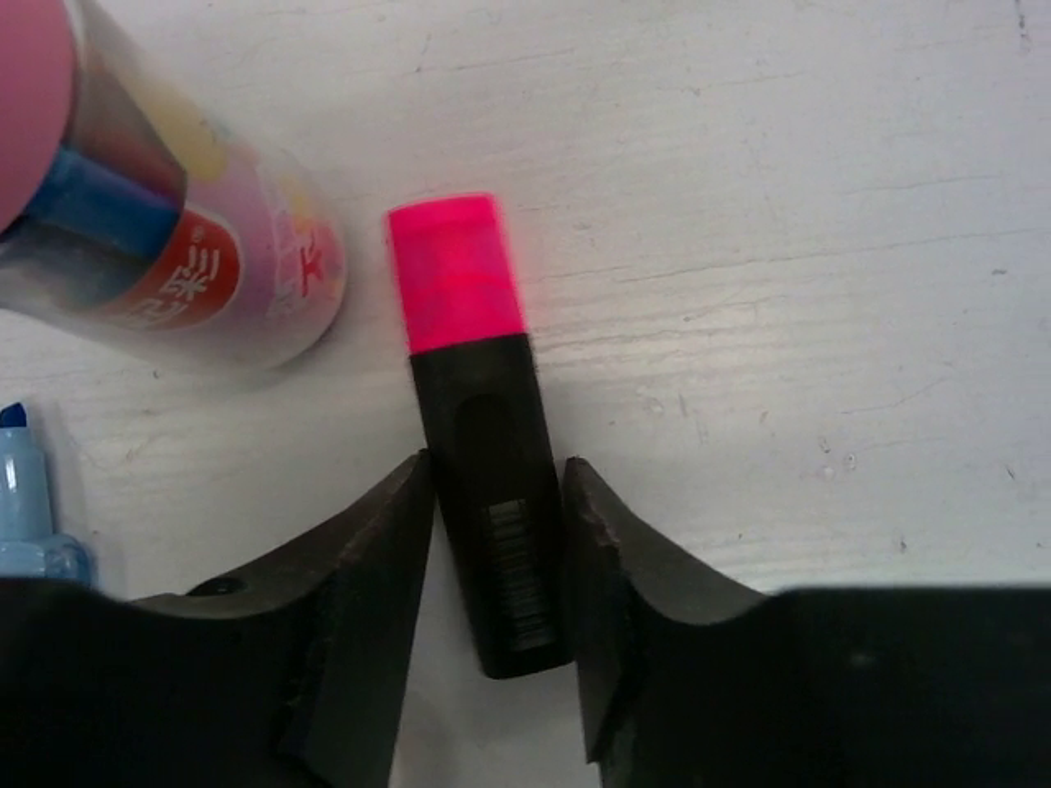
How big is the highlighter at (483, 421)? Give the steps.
Actual span ≈ 10.3 cm
Endpoints: (438, 201), (535, 670)
Apparent span = √((535 − 438)² + (670 − 201)²) = 479 px
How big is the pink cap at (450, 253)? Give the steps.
Actual span ≈ 3.0 cm
Endpoints: (440, 201), (467, 339)
Apparent span = √((467 − 440)² + (339 − 201)²) = 141 px
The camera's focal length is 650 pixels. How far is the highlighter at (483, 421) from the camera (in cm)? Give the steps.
Distance from the camera = focal length × actual span / apparent span = 650 × 10.3 / 479 = 14.0 cm
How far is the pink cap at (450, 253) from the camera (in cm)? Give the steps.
Distance from the camera = focal length × actual span / apparent span = 650 × 3.0 / 141 = 13.8 cm
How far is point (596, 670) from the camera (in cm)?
8.8
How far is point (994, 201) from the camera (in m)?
0.152
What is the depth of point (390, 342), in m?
0.153
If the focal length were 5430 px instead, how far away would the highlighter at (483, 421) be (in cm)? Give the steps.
Distance from the camera = focal length × actual span / apparent span = 5430 × 10.3 / 479 = 116.8 cm
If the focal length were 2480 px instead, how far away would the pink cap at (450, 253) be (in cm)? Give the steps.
Distance from the camera = focal length × actual span / apparent span = 2480 × 3.0 / 141 = 52.8 cm
